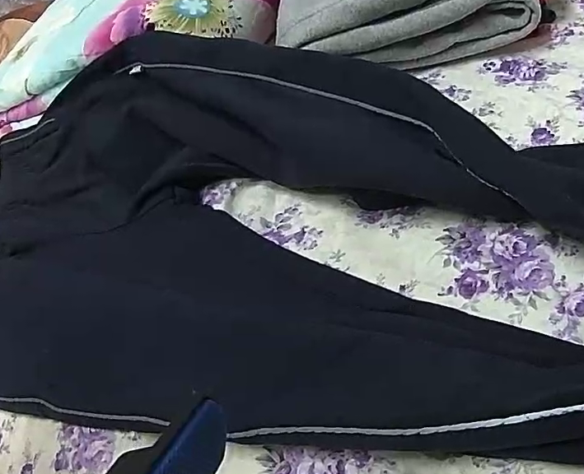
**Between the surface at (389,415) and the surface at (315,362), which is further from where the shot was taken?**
The surface at (315,362).

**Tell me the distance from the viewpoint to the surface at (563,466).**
About 18.4 cm.

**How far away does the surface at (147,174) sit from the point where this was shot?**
About 42.0 cm.

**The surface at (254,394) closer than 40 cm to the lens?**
Yes.

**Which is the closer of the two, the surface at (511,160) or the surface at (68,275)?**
The surface at (511,160).

